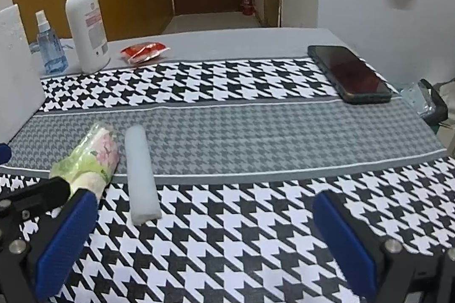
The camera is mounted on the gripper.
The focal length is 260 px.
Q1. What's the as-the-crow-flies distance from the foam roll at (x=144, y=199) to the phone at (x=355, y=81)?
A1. 28.8 cm

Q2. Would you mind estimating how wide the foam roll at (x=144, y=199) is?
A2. 2.2 cm

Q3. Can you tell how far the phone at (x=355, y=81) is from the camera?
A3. 29.6 cm

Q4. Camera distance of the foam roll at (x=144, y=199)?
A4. 18.6 cm

